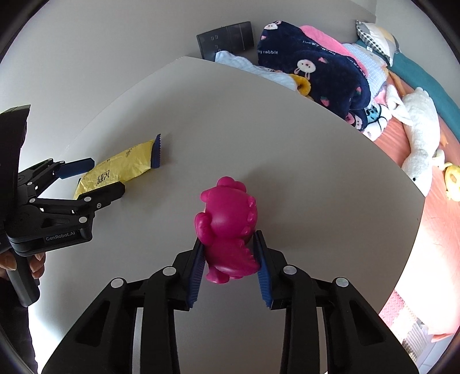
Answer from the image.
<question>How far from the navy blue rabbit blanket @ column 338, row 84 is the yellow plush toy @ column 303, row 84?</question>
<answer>3.0 in</answer>
